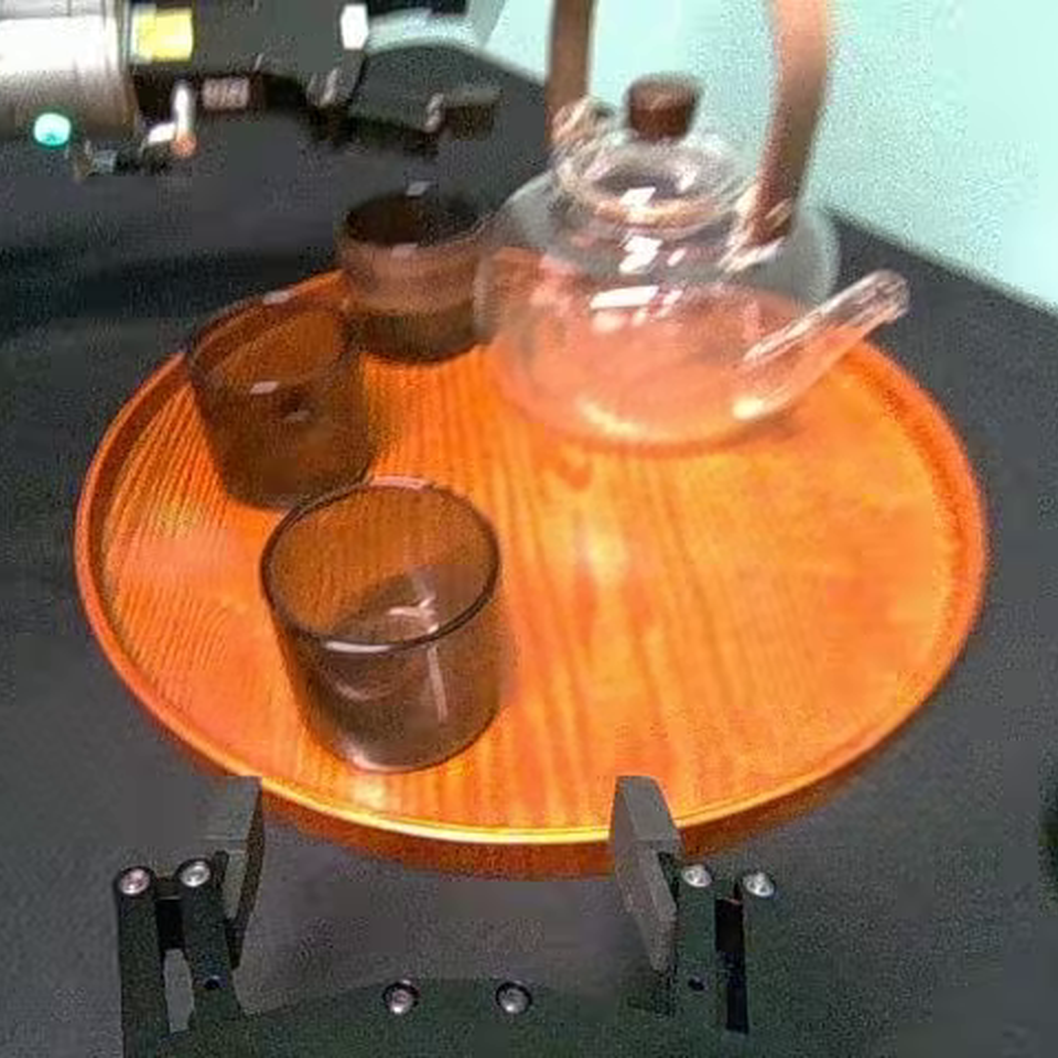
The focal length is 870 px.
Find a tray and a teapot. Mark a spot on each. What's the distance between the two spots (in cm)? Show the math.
Tray: pixel (735, 616), depth ≈ 28.3 cm
Teapot: pixel (651, 276), depth ≈ 31.1 cm
Difference across the image ≈ 12.1 cm
Depth difference = 31.1 - 28.3 = 2.8 cm
Straight-line distance = √(difference across the image² + depth difference²) = √(12.1² + 2.8²) = 12.4 cm
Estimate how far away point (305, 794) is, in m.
0.24
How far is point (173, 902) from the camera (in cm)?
14.9
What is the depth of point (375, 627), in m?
0.29
